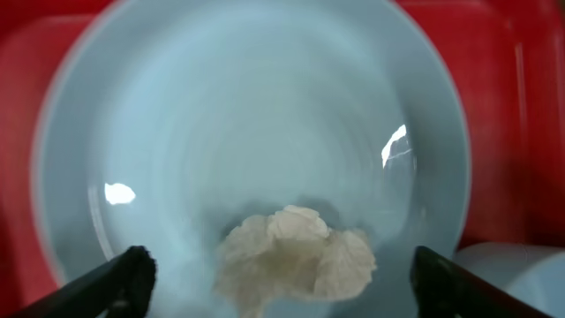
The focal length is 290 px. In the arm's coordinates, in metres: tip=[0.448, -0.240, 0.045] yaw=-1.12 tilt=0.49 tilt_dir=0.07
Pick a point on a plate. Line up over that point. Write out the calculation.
Plate: pixel (240, 107)
Spot straight below the gripper: (263, 228)
Gap right in the picture ≈ -0.011 m
Gap up in the picture ≈ 0.058 m
Picture right, in the arm's axes = (cos(yaw), sin(yaw)) = (cos(-1.12), sin(-1.12)) = (0.436, -0.900)
Picture up, in the arm's axes = (-sin(yaw), cos(yaw)) = (0.900, 0.436)
Move = gap right * picture right + gap up * picture up = -0.011 * (0.436, -0.900) + 0.058 * (0.900, 0.436) = (0.047, 0.035) m
Goal = tip + move = (0.448, -0.240) + (0.047, 0.035) = (0.495, -0.205) m
Length of the move = sqrt(0.047^2 + 0.035^2) = 0.059 m
Lined up already (within 0.02 m)? 0.059 >= 0.02, so no
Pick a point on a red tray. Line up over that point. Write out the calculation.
Red tray: pixel (497, 36)
Spot straight below the gripper: (263, 228)
Gap right in the picture ≈ 0.139 m
Gap up in the picture ≈ 0.107 m
Picture right, in the arm's axes = (cos(yaw), sin(yaw)) = (cos(-1.12), sin(-1.12)) = (0.436, -0.900)
Picture up, in the arm's axes = (-sin(yaw), cos(yaw)) = (0.900, 0.436)
Move = gap right * picture right + gap up * picture up = 0.139 * (0.436, -0.900) + 0.107 * (0.900, 0.436) = (0.157, -0.078) m
Goal = tip + move = (0.448, -0.240) + (0.157, -0.078) = (0.605, -0.318) m
Length of the move = sqrt(0.157^2 + (-0.078)^2) = 0.175 m
Lined up already (within 0.02 m)? 0.175 >= 0.02, so no
